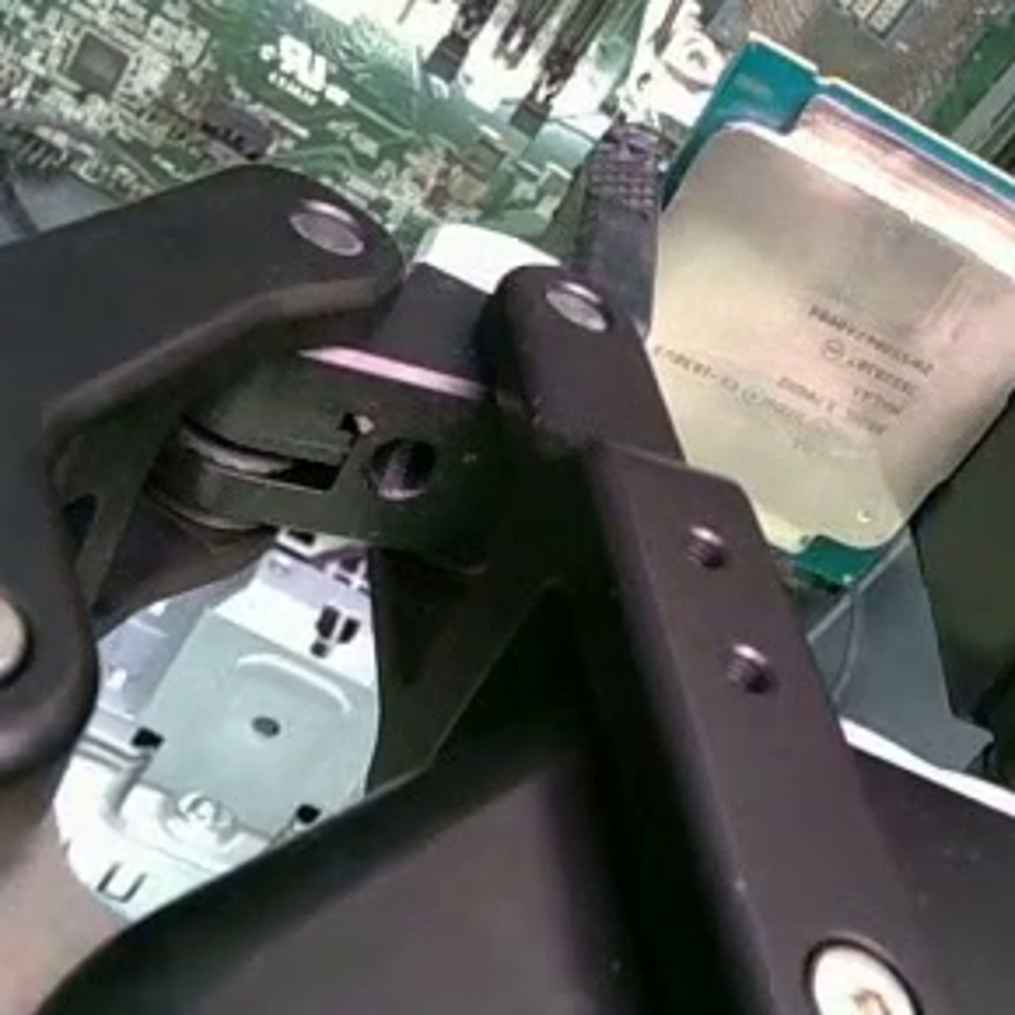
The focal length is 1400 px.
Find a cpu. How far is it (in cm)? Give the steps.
Pixel: (862, 330)
Edges: (662, 199), (988, 423)
Size in pixels = √((988 − 662)² + (423 − 199)²) = 396 px
Physical size ≈ 4.3 cm
Depth = focal length × physical size / size in pixels = 1400 × 4.3 / 396 = 15.2 cm
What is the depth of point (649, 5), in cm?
29.3
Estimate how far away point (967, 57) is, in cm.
29.6
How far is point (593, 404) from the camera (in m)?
0.098
